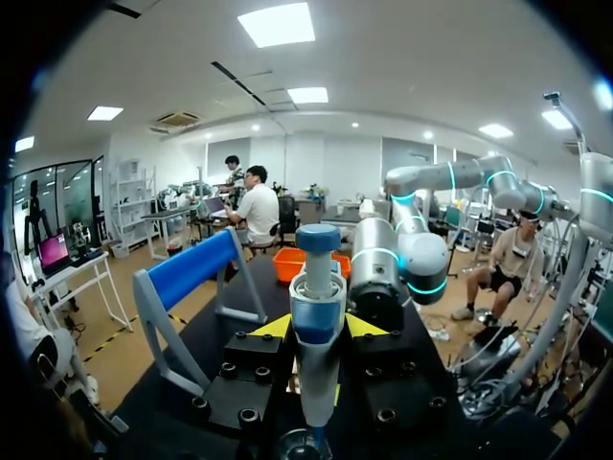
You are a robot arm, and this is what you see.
Input: Could you estimate how far pixel (x=201, y=357) is from the camera? Use a full sentence.
Output: In camera coordinates, pixel (x=201, y=357) has a depth of 0.37m.
Input: What is the distance between the camera and pixel (x=219, y=201)? Use a full sentence.
Output: Measured from the camera, pixel (x=219, y=201) is 2.43m away.
Input: Along the viewing direction, how far away is pixel (x=324, y=123)? Use a full sentence.
Output: The camera is separated from pixel (x=324, y=123) by 4.07m.
Input: Is pixel (x=221, y=171) nearer the camera than pixel (x=391, y=249), or is it the reverse? Use a full sentence.
Output: In the comparison between pixel (x=221, y=171) and pixel (x=391, y=249), the closer to the camera is pixel (x=391, y=249).
Input: Which is closest to the camera between pixel (x=351, y=126) and pixel (x=476, y=317)? Use a full sentence.
Output: Between pixel (x=351, y=126) and pixel (x=476, y=317), the one more in the foreground is pixel (x=476, y=317).
Input: I'm wondering how far pixel (x=219, y=201) is from pixel (x=324, y=123). Use a full sentence.
Output: The distance separating pixel (x=324, y=123) and pixel (x=219, y=201) is roughly 3.05m.
